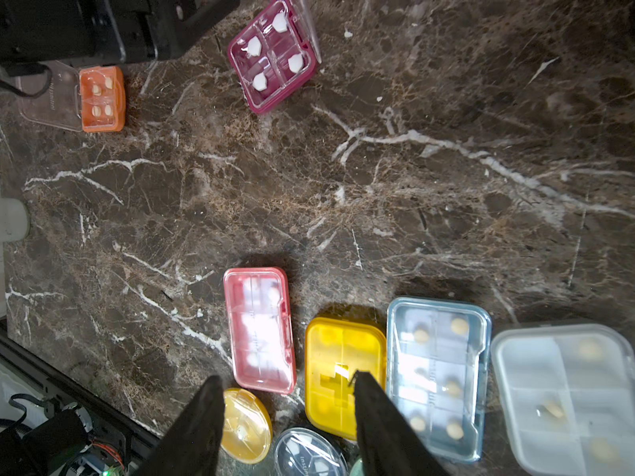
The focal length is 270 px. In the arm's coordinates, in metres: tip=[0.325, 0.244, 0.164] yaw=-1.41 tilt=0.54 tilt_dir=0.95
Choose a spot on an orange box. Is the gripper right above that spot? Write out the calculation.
Orange box: at (103, 95)
Spot straight below the gripper: (358, 281)
Gap right in the picture ≈ -0.307 m
Gap up in the picture ≈ 0.189 m
Picture right, in the arm's axes = (cos(yaw), sin(yaw)) = (cos(-1.41), sin(-1.41)) = (0.160, -0.987)
Picture up, in the arm's axes = (-sin(yaw), cos(yaw)) = (0.987, 0.160)
Move = gap right · picture right + gap up · picture up = -0.307 · (0.160, -0.987) + 0.189 · (0.987, 0.160) = (0.137, 0.333) m
Target = tip + move = (0.325, 0.244) + (0.137, 0.333) = (0.462, 0.577) m
Length of the move = √(0.137² + 0.333²) = 0.360 m
Lined up (within 0.02 m)? 0.360 ≥ 0.02, so no
